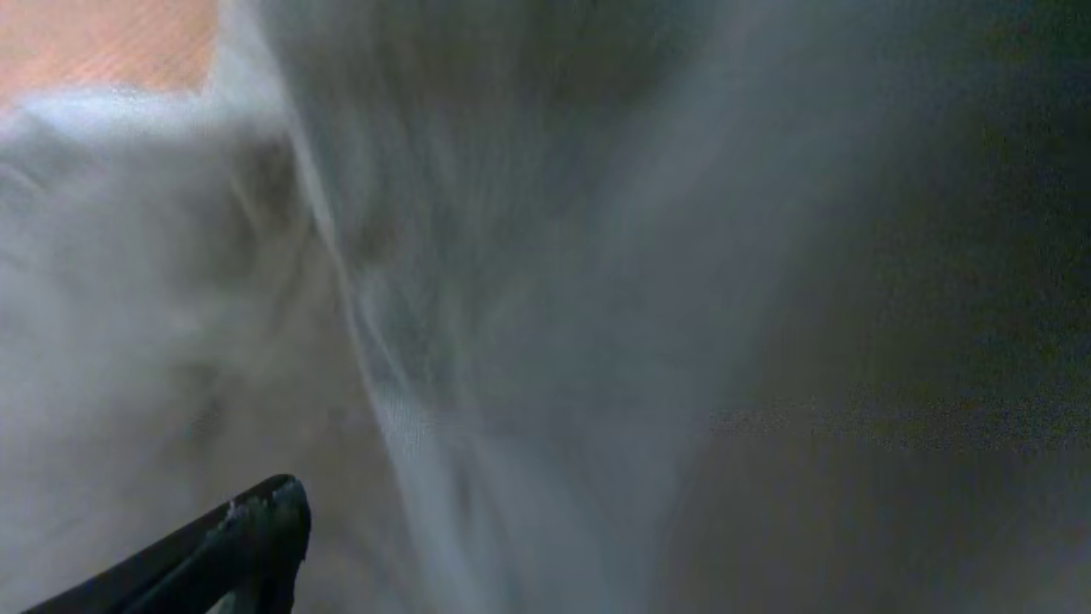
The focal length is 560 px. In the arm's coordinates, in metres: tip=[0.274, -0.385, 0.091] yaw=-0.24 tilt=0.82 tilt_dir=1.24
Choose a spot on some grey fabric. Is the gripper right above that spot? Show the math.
Grey fabric: at (604, 273)
Spot straight below the gripper: (517, 509)
Gap right in the image ~ 0.029 m
Gap up in the image ~ 0.080 m
Image right, in the arm's axes = (cos(yaw), sin(yaw)) = (cos(-0.24), sin(-0.24)) = (0.971, -0.238)
Image up, in the arm's axes = (-sin(yaw), cos(yaw)) = (0.238, 0.971)
Move = gap right * image right + gap up * image up = 0.029 * (0.971, -0.238) + 0.080 * (0.238, 0.971) = (0.047, 0.071) m
New position = tip + move = (0.274, -0.385) + (0.047, 0.071) = (0.321, -0.314) m
Distance to move = sqrt(0.047**2 + 0.071**2) = 0.085 m
Lined up (within 0.02 m)? 0.085 >= 0.02, so no
